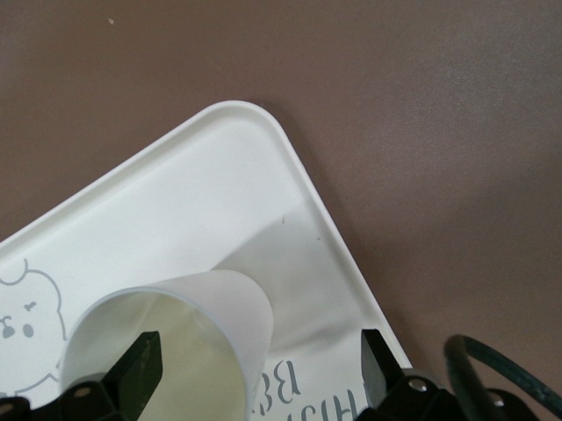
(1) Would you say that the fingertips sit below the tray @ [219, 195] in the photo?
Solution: yes
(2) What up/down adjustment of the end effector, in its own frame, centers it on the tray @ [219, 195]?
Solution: up by 2.6 inches
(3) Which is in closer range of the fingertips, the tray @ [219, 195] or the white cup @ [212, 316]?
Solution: white cup
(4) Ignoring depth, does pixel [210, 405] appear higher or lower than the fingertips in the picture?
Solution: lower
